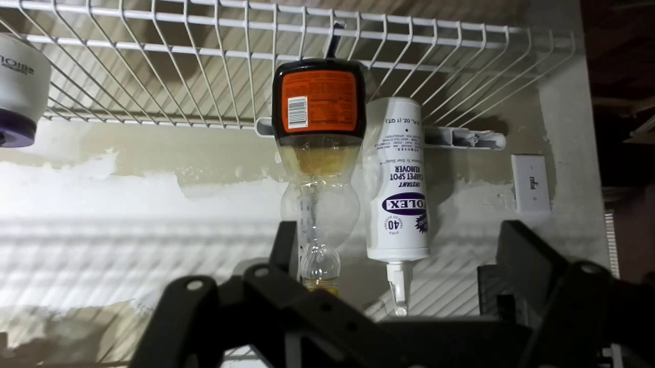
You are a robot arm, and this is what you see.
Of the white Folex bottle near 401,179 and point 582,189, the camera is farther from point 582,189.
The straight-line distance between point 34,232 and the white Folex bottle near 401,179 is 545 mm.
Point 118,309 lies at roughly 565 mm from the camera.
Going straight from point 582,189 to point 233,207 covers 665 mm.
